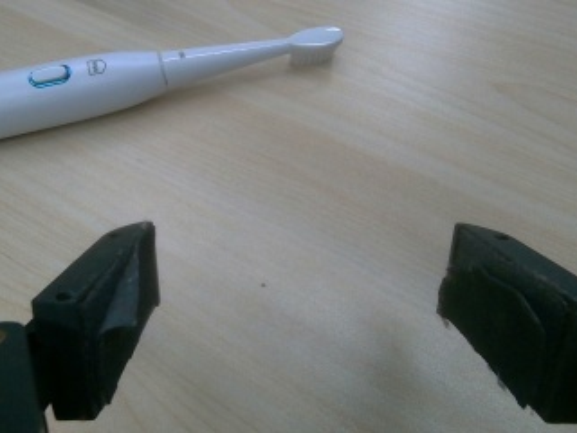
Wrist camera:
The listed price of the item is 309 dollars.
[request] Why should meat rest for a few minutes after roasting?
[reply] Resting lets the juices settle back into the meat so it stays moist when sliced.
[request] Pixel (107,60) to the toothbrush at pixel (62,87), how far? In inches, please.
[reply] 0.8 inches.
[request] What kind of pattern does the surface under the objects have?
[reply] It has a light wood-grain pattern with fine streaks.
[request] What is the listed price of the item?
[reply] 309 dollars
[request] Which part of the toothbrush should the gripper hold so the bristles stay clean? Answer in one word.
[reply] Handle
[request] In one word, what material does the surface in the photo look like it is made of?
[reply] Wood
